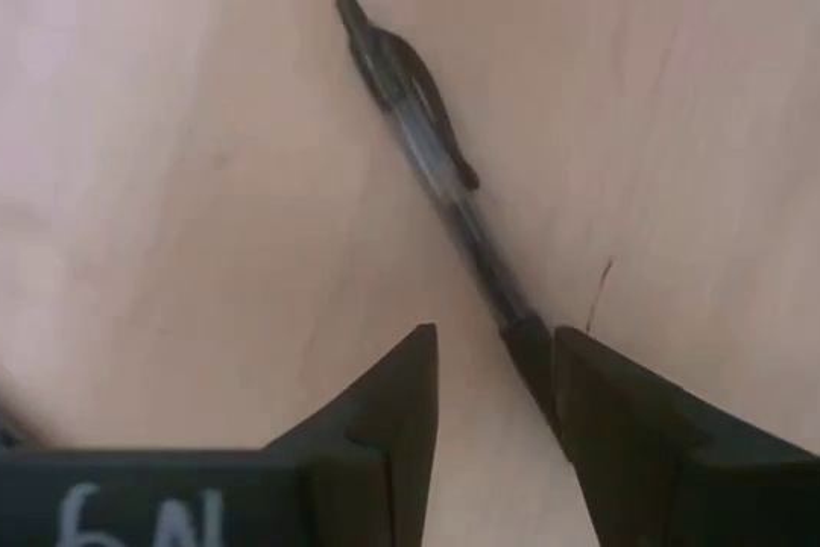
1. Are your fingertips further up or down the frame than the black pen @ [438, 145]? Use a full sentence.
The fingertips are further down in the frame.
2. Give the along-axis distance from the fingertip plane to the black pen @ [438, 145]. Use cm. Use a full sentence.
Depth-wise, along the approach, the black pen @ [438, 145] lies in front of the fingers by 3.0 centimeters.
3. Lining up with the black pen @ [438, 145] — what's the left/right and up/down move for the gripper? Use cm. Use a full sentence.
Lining up the fingers on the black pen @ [438, 145] means moving them 1.1 centimeters to the left and 4.3 centimeters up.
